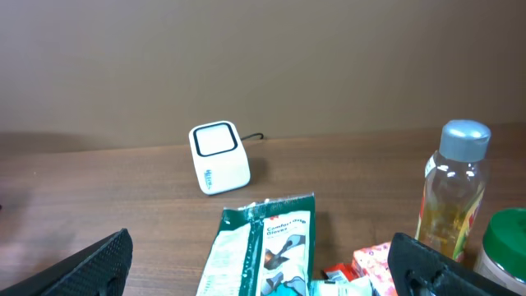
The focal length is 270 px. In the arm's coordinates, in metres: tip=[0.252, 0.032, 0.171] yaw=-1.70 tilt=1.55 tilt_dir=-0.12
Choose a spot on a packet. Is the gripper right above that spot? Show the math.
Packet: pixel (260, 260)
Spot straight below the gripper: below the image
Error right in the image ≈ -0.022 m
Error up in the image ≈ 0.139 m
Image right, in the arm's axes = (cos(yaw), sin(yaw)) = (cos(-1.70), sin(-1.70)) = (-0.129, -0.992)
Image up, in the arm's axes = (-sin(yaw), cos(yaw)) = (0.992, -0.129)
Move = error right * image right + error up * image up = -0.022 * (-0.129, -0.992) + 0.139 * (0.992, -0.129) = (0.141, 0.004) m
Goal = tip + move = (0.252, 0.032) + (0.141, 0.004) = (0.393, 0.036) m
Length of the move = sqrt(0.141^2 + 0.004^2) = 0.141 m
Lined up (within 0.02 m)? 0.141 >= 0.02, so no
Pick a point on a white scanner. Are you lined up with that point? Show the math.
White scanner: pixel (216, 145)
Spot straight below the gripper: below the image
Error right in the image ≈ -0.097 m
Error up in the image ≈ 0.358 m
Image right, in the arm's axes = (cos(yaw), sin(yaw)) = (cos(-1.70), sin(-1.70)) = (-0.129, -0.992)
Image up, in the arm's axes = (-sin(yaw), cos(yaw)) = (0.992, -0.129)
Move = error right * image right + error up * image up = -0.097 * (-0.129, -0.992) + 0.358 * (0.992, -0.129) = (0.368, 0.050) m
Goal = tip + move = (0.252, 0.032) + (0.368, 0.050) = (0.620, 0.082) m
Length of the move = sqrt(0.368^2 + 0.050^2) = 0.371 m
Lined up (within 0.02 m)? 0.371 >= 0.02, so no
